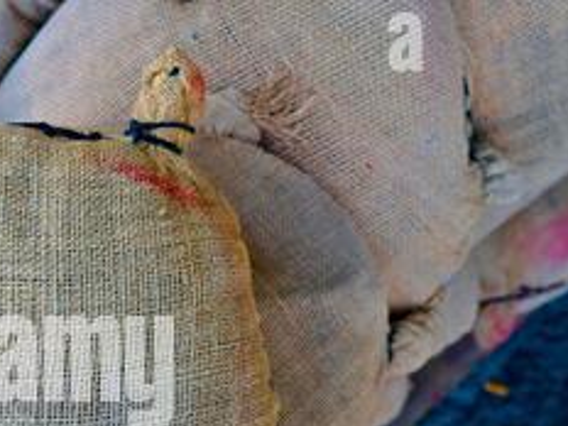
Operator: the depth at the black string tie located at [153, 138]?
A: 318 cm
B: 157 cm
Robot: B: 157 cm
